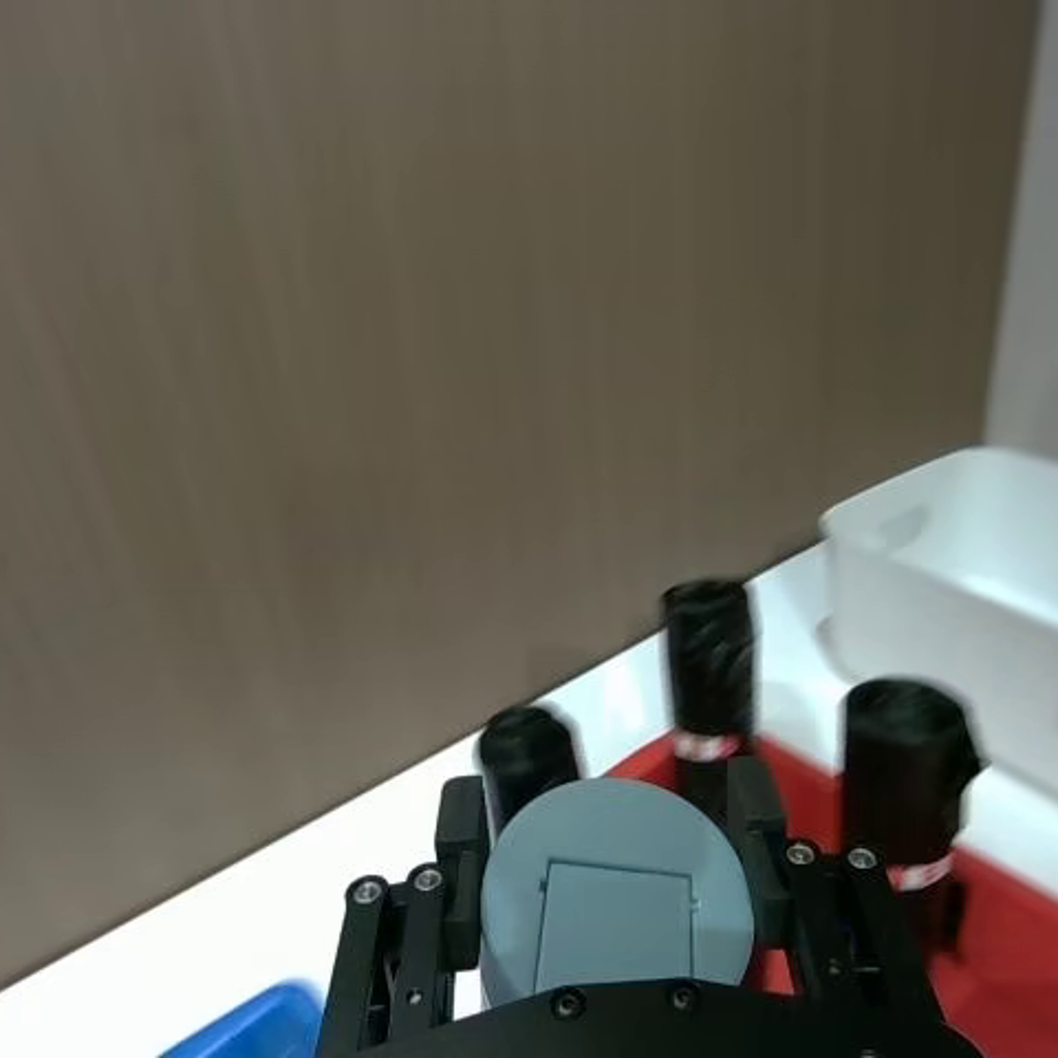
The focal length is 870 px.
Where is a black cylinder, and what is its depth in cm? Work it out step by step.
Position in the image: (909, 748)
Opposite edges: (843, 813), (962, 818)
Span in pixels = √((962 - 843)² + (818 - 813)²) = 119 px
True span ≈ 4.5 cm
Distance from the camera = focal length · true span / span in pixels = 870 · 4.5 / 119 = 32.9 cm
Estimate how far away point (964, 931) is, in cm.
39.1
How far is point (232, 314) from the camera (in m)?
0.42
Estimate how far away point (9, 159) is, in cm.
34.6
